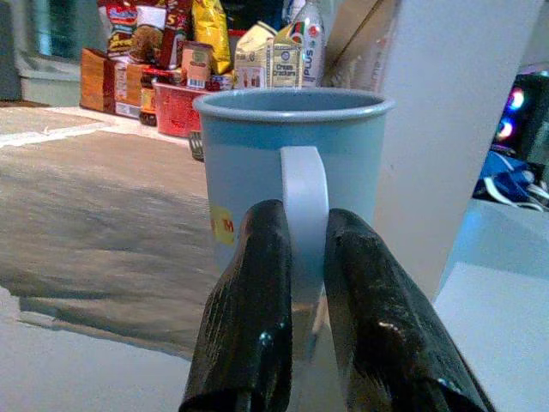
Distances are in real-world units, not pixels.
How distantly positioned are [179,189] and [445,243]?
23.8 cm

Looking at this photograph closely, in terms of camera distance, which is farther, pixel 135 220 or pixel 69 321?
pixel 69 321

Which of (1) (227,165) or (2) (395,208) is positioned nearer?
(1) (227,165)

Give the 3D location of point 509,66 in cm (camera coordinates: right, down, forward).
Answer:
(16.6, -9.5, 24.4)

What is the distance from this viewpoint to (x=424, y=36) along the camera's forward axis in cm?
24.6

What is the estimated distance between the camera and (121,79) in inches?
28.09

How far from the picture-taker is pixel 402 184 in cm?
28.3

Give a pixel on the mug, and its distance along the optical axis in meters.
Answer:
(291, 190), 0.094 meters

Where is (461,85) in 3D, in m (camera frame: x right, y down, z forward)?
(0.136, -0.085, 0.252)

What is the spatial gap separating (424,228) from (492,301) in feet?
0.543

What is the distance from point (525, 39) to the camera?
0.238 metres

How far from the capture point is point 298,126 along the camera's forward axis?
11.4 centimetres

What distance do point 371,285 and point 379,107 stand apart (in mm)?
83

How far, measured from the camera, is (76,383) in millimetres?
418

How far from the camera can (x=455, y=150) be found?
26.8 centimetres

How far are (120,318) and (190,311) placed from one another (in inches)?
3.16

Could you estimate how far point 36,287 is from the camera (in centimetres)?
35.3

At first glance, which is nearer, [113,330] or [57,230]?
[57,230]
